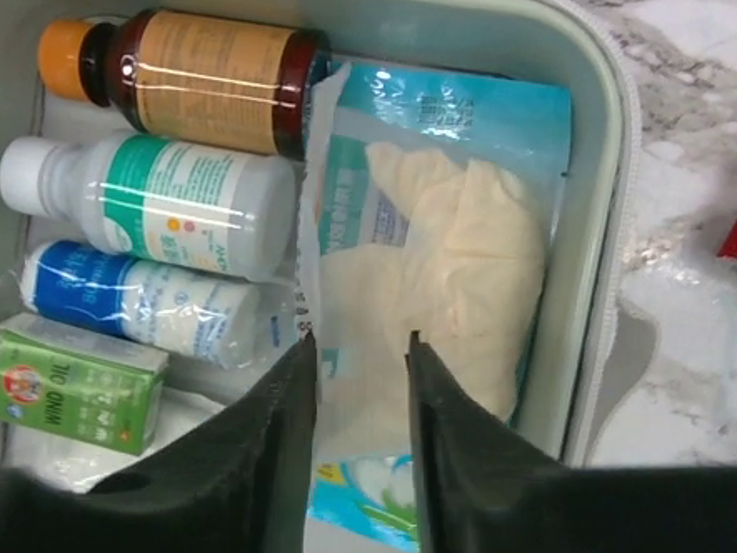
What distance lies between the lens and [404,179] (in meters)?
0.222

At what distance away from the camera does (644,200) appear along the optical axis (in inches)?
9.91

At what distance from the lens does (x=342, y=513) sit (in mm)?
252

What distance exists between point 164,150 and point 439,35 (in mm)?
100

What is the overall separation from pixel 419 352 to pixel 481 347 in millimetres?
83

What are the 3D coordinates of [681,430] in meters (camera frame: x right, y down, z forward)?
(0.125, 0.061, 0.256)

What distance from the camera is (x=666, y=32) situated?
24.7 centimetres

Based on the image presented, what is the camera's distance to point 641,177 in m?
0.251

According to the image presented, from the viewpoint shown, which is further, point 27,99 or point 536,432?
point 27,99

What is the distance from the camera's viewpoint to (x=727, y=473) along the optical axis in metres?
0.033

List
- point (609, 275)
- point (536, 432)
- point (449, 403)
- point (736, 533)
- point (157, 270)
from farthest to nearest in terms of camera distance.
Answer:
point (157, 270), point (536, 432), point (609, 275), point (449, 403), point (736, 533)

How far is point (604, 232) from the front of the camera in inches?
7.06

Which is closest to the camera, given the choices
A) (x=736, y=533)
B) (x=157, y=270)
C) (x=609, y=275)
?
(x=736, y=533)

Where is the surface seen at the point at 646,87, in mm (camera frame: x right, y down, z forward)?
(108, -73, 249)

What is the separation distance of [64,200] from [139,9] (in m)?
0.072

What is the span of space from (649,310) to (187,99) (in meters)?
0.189

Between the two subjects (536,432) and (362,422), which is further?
(362,422)

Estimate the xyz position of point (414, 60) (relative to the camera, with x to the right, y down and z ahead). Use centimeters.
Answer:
(1.6, -7.7, 23.3)

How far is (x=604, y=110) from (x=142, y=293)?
16.6 centimetres

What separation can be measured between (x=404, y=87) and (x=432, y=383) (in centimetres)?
14.8

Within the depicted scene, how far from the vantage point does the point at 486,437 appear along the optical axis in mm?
89

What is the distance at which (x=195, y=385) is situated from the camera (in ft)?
0.861

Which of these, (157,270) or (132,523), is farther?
(157,270)
